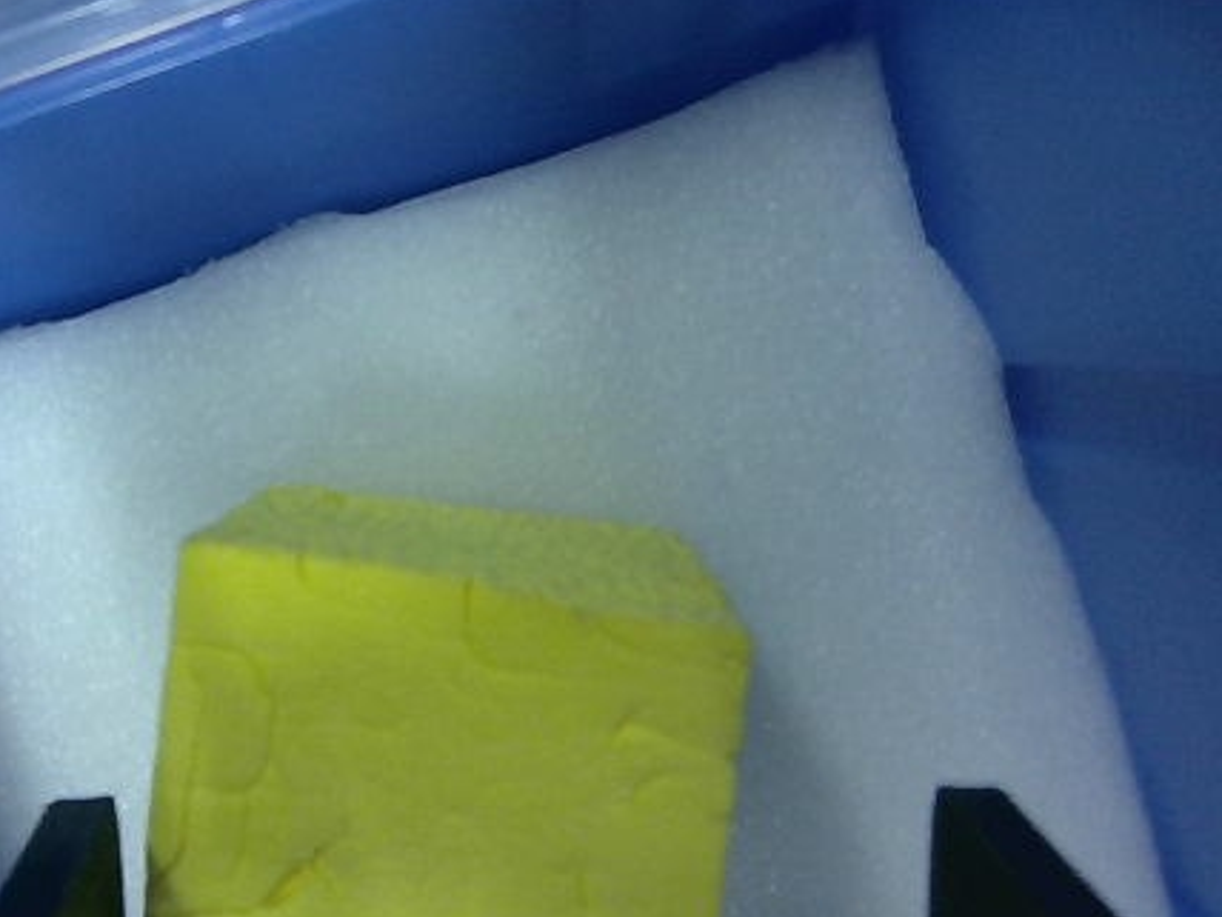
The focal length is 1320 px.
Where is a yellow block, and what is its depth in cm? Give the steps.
Pixel: (446, 789)
Endpoints: (161, 753), (728, 814)
Apparent size = √((728 - 161)² + (814 - 753)²) = 570 px
Actual size ≈ 5.8 cm
Depth = focal length × actual size / apparent size = 1320 × 5.8 / 570 = 13.4 cm
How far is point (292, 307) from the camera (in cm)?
19.4
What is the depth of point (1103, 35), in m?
0.135
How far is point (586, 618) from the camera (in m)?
0.133
